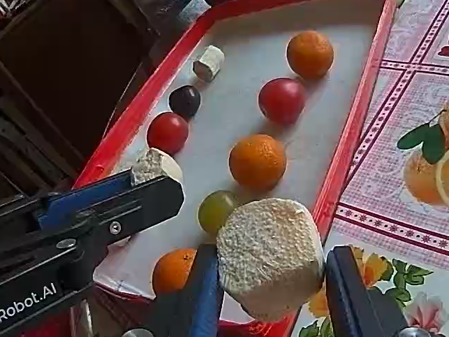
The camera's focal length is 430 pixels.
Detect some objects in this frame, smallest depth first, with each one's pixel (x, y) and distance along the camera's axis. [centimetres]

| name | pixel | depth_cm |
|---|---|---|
| orange fruit | [170, 273] | 20.8 |
| orange fruit | [419, 175] | 22.7 |
| green grape | [215, 209] | 24.1 |
| orange fruit | [257, 162] | 25.1 |
| red tomato | [281, 100] | 28.4 |
| orange fruit | [310, 54] | 30.3 |
| red tomato | [167, 132] | 31.9 |
| black round fruit | [184, 101] | 34.8 |

